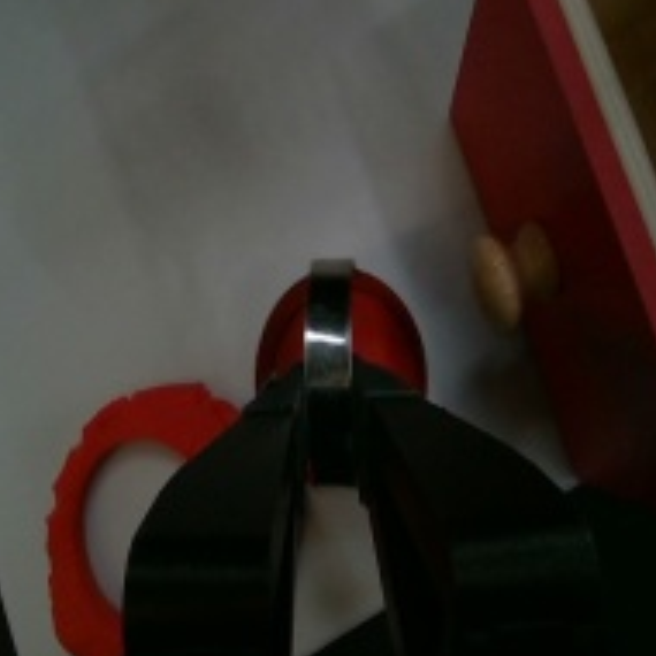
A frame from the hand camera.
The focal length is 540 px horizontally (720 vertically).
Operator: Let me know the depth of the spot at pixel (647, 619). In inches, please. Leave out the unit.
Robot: 7.1
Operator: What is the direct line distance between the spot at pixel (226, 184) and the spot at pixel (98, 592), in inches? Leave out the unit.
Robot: 4.8
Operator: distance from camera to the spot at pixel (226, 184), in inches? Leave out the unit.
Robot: 8.2
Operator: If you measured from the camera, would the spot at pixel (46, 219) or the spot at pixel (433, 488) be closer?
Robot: spot at pixel (433, 488)
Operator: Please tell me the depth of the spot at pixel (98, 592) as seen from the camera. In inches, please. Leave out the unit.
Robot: 7.6
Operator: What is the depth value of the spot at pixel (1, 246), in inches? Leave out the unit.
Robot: 8.4
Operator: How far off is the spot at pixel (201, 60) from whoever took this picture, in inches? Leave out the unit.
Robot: 8.5
